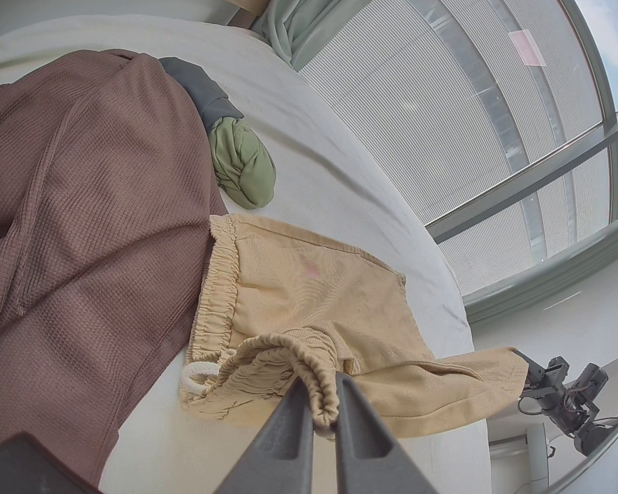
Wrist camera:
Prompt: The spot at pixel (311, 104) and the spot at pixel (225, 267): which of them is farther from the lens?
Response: The spot at pixel (311, 104)

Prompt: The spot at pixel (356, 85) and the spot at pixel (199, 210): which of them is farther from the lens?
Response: The spot at pixel (356, 85)

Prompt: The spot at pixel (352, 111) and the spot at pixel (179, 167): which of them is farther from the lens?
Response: The spot at pixel (352, 111)

